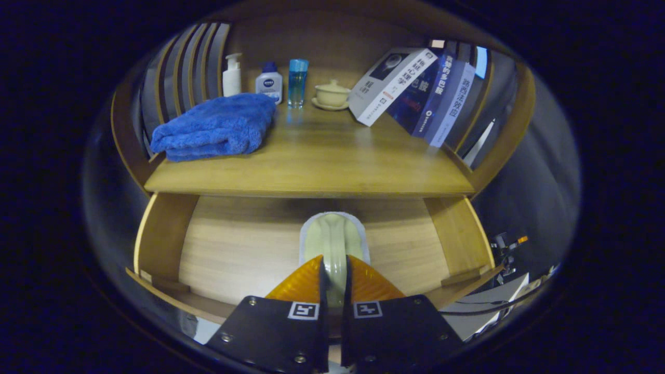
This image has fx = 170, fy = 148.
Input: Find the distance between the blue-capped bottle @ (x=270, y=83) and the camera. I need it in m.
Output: Close to 0.276 meters.
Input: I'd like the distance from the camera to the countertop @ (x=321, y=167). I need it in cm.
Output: About 20.5 centimeters from the camera.
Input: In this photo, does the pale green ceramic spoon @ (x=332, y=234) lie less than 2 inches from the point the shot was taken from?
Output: nope
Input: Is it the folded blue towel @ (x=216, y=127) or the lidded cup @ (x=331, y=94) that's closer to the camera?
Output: Pretty sure it's the folded blue towel.
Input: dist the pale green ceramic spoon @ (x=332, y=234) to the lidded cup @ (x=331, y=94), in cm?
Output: Around 31.3 centimeters, point to point.
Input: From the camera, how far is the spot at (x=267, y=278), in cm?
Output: Roughly 21.0 centimeters from the viewpoint.
